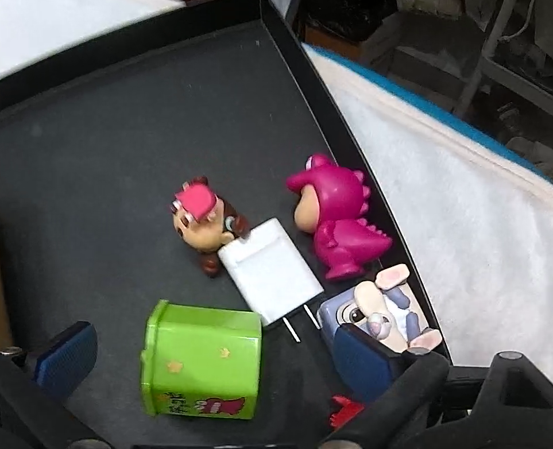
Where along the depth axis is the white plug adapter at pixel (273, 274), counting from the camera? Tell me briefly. Its depth is about 8.4 inches.
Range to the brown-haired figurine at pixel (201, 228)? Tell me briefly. Roughly 8.3 inches.
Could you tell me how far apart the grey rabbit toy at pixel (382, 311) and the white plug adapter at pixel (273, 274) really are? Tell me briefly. approx 2.3 inches
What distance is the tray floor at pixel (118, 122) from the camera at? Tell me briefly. 10.6 inches or so.
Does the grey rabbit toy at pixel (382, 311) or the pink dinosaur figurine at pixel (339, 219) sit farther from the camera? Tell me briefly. The pink dinosaur figurine.
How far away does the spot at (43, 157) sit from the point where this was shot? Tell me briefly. That's 10.3 inches.
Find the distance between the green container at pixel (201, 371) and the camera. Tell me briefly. Somewhere near 6.6 inches.
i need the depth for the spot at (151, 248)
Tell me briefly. The camera is 9.3 inches from the spot at (151, 248).
